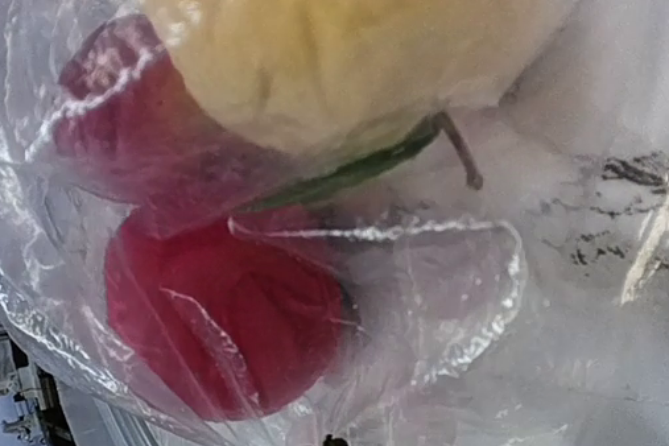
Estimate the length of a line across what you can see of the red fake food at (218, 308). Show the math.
True size ≈ 4.5 cm
Edges: (180, 396), (248, 241)
Apparent size = √((248 - 180)² + (396 - 241)²) = 169 px
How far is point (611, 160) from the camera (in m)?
0.077
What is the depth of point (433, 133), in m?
0.108
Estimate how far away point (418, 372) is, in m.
0.118
